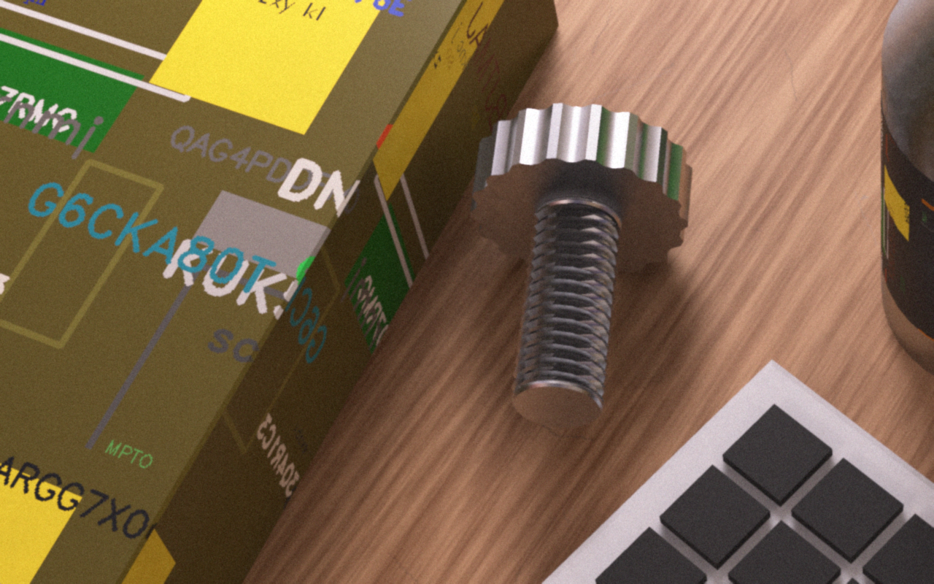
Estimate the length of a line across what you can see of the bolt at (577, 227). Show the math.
True size: about 6.9 cm
Endpoints: (552, 425), (593, 104)
Size in pixels = sqrt((593 - 552)^2 + (425 - 104)^2) = 324 px
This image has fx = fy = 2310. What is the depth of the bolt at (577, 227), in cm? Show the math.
Distance = focal length * true size / size in pixels = 2310 * 6.9 / 324 = 49.2 cm
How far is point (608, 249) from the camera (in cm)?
49.6
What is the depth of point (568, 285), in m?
0.489
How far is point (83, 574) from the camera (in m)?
0.448
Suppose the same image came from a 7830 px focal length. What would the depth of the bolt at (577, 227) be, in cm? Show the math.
Distance = focal length * true size / size in pixels = 7830 * 6.9 / 324 = 166.8 cm
